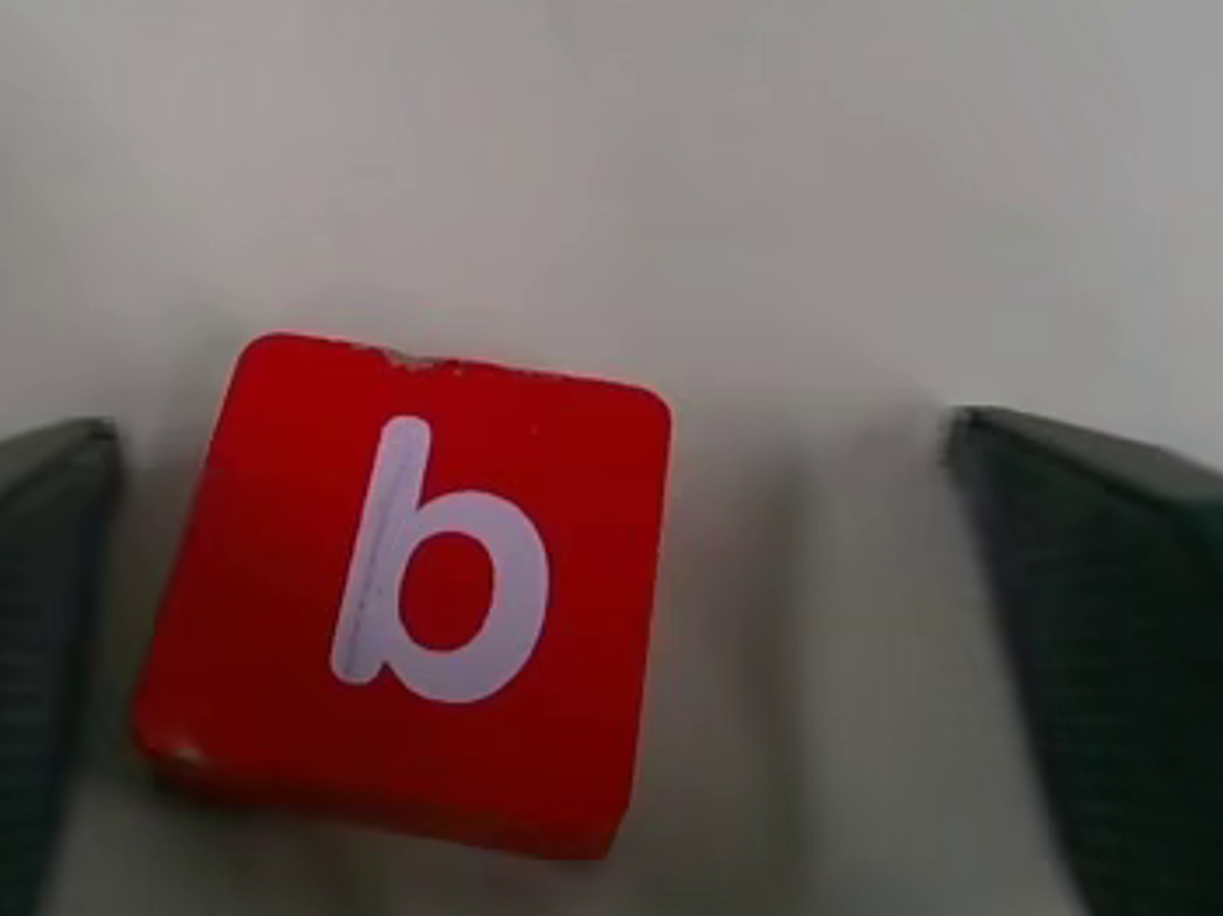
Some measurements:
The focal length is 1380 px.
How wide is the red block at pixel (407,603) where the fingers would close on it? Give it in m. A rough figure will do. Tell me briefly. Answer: The breadth of the red block at pixel (407,603) is about 0.03 metres.
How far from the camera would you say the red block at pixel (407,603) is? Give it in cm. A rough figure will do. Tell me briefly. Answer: From the viewpoint of this photo, the red block at pixel (407,603) is 9 centimetres away.
